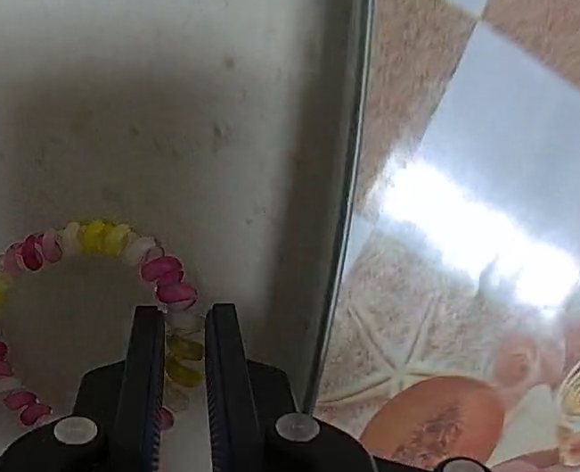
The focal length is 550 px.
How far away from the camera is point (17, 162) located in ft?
0.48

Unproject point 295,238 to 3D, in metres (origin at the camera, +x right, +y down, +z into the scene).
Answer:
(0.001, 0.001, 0.147)

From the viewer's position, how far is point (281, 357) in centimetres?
15.0

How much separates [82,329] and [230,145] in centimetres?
6.7

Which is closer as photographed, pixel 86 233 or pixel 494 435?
pixel 86 233

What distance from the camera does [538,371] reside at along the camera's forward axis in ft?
0.50

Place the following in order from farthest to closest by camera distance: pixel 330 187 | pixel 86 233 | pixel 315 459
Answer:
pixel 330 187 > pixel 86 233 > pixel 315 459

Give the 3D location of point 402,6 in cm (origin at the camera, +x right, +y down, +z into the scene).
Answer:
(3.4, -6.4, 14.5)

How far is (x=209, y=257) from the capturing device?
147mm

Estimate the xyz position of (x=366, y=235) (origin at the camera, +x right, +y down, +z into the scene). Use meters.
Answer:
(0.021, 0.000, 0.151)

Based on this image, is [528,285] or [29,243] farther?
[528,285]

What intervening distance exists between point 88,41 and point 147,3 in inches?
0.80

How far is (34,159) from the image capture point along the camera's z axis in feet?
0.48

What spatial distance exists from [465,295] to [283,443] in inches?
3.63

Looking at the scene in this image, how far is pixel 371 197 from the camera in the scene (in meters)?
0.15

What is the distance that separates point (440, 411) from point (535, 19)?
0.12m

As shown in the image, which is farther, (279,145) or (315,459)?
(279,145)

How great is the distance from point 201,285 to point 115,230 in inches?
1.24

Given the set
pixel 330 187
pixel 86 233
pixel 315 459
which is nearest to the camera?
pixel 315 459

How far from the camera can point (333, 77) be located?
0.470 ft

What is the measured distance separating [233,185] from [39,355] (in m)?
0.08

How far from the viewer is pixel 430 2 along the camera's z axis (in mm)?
145

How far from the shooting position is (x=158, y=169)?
0.477 feet
